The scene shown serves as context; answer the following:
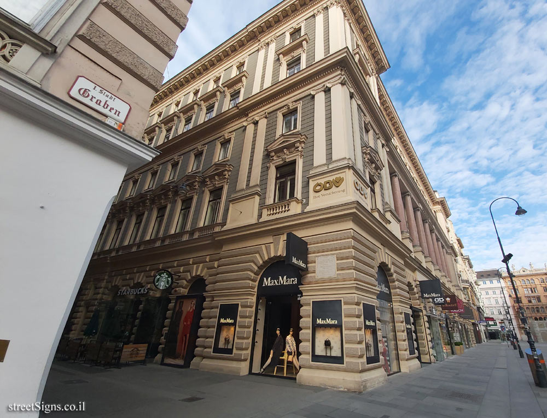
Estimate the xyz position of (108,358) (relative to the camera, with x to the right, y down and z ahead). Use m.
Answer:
(-7.33, 6.63, 11.92)

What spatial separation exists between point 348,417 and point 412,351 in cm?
1118

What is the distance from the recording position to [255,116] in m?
17.4

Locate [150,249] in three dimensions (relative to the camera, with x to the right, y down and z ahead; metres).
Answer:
(-8.22, 2.73, 17.89)

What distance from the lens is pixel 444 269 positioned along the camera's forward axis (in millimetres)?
34031

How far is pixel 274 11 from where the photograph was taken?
20844 mm

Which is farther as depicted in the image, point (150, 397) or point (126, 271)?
point (126, 271)

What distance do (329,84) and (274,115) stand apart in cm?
368

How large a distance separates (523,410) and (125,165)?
35.7ft

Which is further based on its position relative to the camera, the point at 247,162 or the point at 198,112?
the point at 198,112

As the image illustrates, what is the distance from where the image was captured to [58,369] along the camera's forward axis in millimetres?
10828

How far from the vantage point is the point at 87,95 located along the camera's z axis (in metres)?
5.13

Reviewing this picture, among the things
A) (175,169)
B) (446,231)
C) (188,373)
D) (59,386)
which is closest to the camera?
(59,386)

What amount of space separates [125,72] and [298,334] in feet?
39.4

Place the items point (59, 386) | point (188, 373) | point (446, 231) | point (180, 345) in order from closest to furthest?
point (59, 386) → point (188, 373) → point (180, 345) → point (446, 231)

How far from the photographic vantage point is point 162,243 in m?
18.0

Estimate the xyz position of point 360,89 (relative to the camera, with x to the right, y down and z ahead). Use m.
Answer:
(5.19, -7.13, 15.98)

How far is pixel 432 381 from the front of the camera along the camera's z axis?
10.6 meters

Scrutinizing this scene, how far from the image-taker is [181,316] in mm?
14398

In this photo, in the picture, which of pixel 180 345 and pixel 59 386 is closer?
pixel 59 386

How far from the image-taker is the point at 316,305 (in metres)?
10.0

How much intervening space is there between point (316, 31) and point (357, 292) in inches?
661

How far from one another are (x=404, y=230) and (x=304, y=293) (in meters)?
12.5
